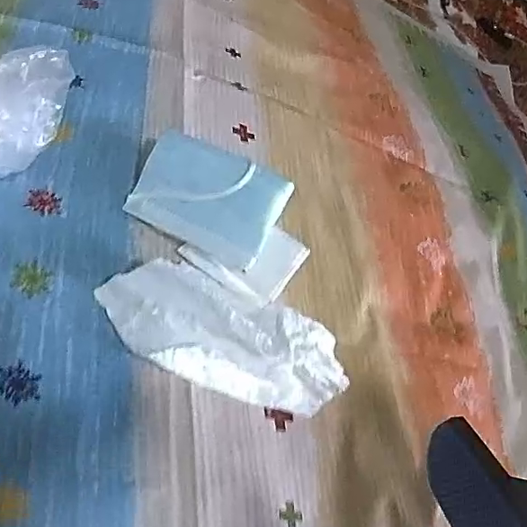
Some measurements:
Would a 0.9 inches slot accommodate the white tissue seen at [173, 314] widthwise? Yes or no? No
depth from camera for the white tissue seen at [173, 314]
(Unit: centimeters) Looks like 28.9 centimeters.
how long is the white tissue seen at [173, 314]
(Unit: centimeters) Probably 15.2 centimeters.
